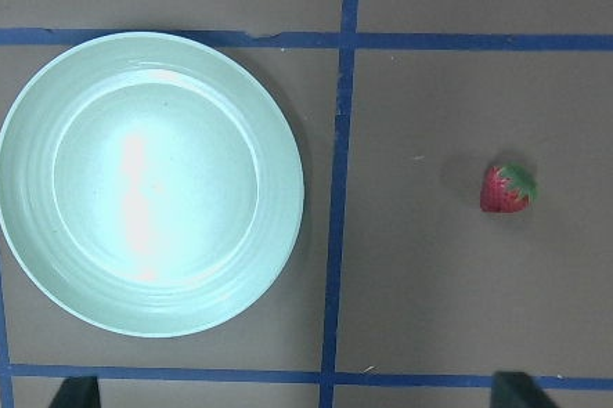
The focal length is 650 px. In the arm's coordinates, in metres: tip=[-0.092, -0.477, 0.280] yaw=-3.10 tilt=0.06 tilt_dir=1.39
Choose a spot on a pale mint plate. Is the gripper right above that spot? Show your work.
Pale mint plate: at (148, 183)
Where the gripper would land: (280, 180)
Error right in the image: about -0.086 m
Error up in the image: about -0.003 m
Image right, in the arm's axes = (cos(yaw), sin(yaw)) = (cos(-3.10), sin(-3.10)) = (-0.999, -0.042)
Image up, in the arm's axes = (-sin(yaw), cos(yaw)) = (0.042, -0.999)
Move = error right * image right + error up * image up = -0.086 * (-0.999, -0.042) + (-0.003) * (0.042, -0.999) = (0.086, 0.007) m
Goal = tip + move = (-0.092, -0.477) + (0.086, 0.007) = (-0.006, -0.470) m
Distance to move = sqrt(0.086^2 + 0.007^2) = 0.086 m
Lined up (within 0.02 m)? 0.086 >= 0.02, so no
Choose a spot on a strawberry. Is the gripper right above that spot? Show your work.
Strawberry: at (508, 191)
Where the gripper would land: (280, 180)
Error right in the image: about 0.140 m
Error up in the image: about -0.006 m
Image right, in the arm's axes = (cos(yaw), sin(yaw)) = (cos(-3.10), sin(-3.10)) = (-0.999, -0.042)
Image up, in the arm's axes = (-sin(yaw), cos(yaw)) = (0.042, -0.999)
Move = error right * image right + error up * image up = 0.140 * (-0.999, -0.042) + (-0.006) * (0.042, -0.999) = (-0.140, 0.000) m
Goal = tip + move = (-0.092, -0.477) + (-0.140, 0.000) = (-0.232, -0.477) m
Distance to move = sqrt((-0.140)^2 + 0.000^2) = 0.140 m
Lined up (within 0.02 m)? 0.140 >= 0.02, so no
